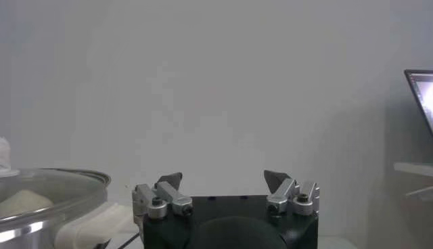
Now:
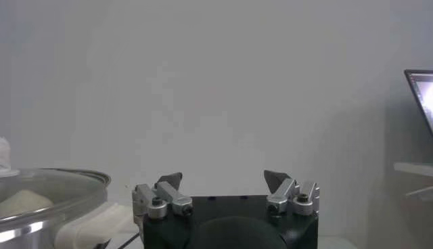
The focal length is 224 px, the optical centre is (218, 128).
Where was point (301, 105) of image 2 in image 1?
[356, 171]
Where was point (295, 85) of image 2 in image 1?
[349, 151]
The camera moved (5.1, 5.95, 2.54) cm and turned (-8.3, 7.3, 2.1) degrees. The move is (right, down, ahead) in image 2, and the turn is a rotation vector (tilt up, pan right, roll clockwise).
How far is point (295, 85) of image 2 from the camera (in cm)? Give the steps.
In image 1: (349, 151)
Lens distortion: small
Without the rotation = (349, 151) rotated by (8.3, -7.3, -2.1) degrees = (313, 114)
Parallax in y = 114 - 85 = 29 px
Pixels from centre = 114 - 128 = -14 px
Depth = (focal length · move down - pixels from centre · move ahead) / parallax = (224 · 5.95 - (-14) · 2.54) / 29 = (1332.8 - (-35.56)) / 29 = 1368.36 / 29 = 47.2 cm
